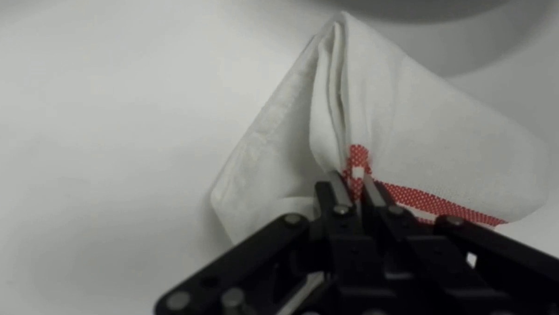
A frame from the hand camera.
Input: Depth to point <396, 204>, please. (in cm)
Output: 13.7 centimetres
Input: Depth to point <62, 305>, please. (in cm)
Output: 18.6 centimetres
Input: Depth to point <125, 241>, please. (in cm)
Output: 19.2 centimetres
